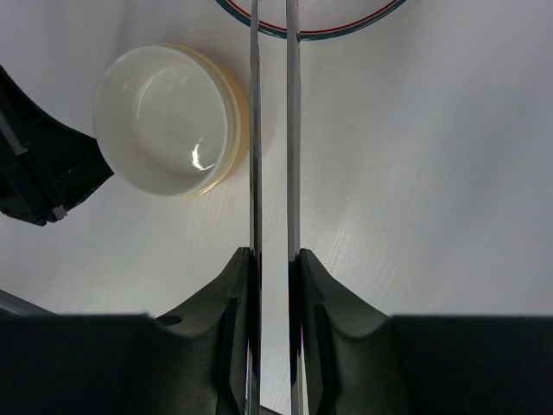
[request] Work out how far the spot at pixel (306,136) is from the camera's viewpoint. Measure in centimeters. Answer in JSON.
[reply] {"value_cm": 28.0}
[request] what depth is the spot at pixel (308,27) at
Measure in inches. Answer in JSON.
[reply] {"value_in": 9.6}
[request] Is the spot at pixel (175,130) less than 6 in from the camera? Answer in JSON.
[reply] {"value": false}
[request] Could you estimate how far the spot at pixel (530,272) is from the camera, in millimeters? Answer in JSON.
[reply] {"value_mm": 273}
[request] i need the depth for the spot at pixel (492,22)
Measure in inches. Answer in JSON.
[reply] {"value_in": 9.2}
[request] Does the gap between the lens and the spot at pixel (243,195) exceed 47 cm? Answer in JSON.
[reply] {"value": false}
